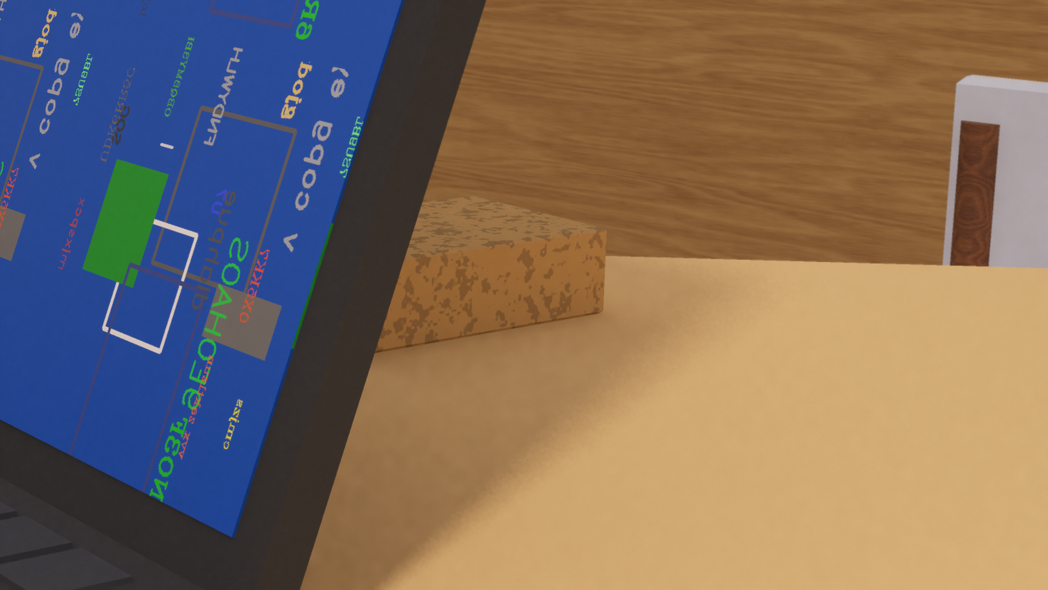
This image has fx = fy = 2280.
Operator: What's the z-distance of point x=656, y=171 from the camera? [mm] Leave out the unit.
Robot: 2951
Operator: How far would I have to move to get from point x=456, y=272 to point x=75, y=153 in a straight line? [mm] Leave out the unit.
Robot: 160
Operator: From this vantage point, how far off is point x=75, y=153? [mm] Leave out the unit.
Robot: 405
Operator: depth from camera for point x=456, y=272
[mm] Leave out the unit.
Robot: 550
